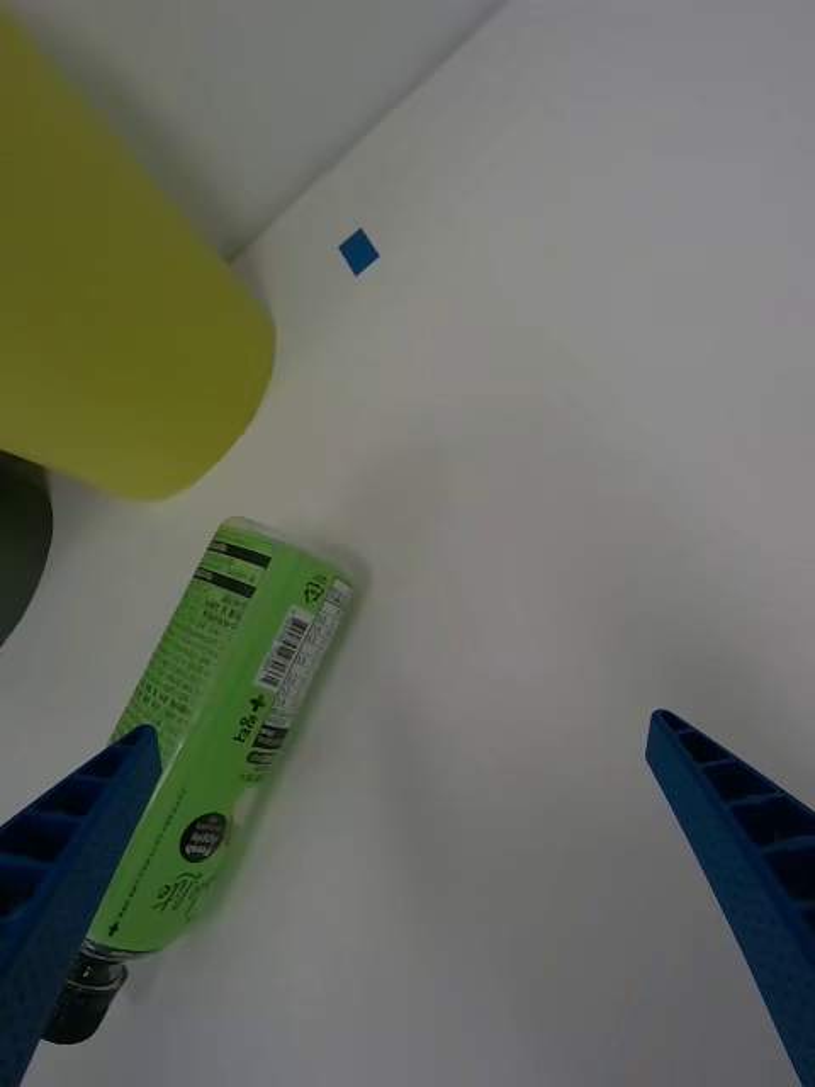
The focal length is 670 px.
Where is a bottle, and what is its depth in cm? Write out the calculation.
Location: (236, 714)
Opposite edges: (54, 1042), (294, 545)
Span in the image = sqrt((294 - 54)**2 + (1042 - 545)**2) = 552 px
Actual span ~ 20.7 cm
Depth = focal length * actual span / span in the image = 670 * 20.7 / 552 = 25.1 cm
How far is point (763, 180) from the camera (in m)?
0.279
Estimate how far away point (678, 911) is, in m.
0.195
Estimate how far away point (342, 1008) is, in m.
0.234
